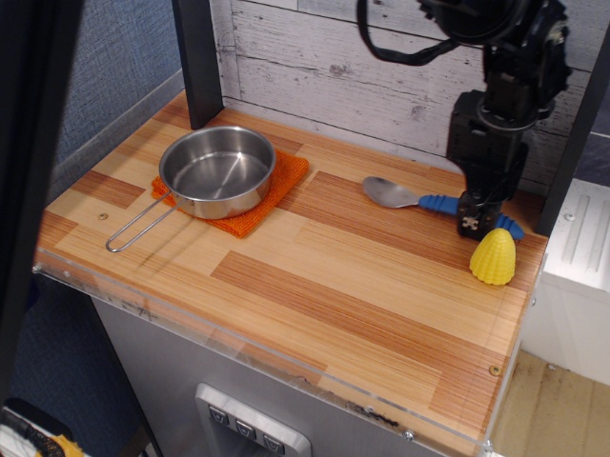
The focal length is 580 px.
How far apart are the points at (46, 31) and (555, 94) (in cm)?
34.3
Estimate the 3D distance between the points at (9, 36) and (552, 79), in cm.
33.1
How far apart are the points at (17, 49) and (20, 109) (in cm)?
1.4
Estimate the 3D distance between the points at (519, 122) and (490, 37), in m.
0.116
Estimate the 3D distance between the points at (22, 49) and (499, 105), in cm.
32.6
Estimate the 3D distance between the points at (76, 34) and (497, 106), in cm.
31.5
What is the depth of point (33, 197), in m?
0.149
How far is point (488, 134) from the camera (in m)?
0.406
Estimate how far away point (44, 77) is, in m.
0.136
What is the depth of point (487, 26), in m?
0.281
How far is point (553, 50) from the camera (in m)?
0.342
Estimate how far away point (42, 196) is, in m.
0.151
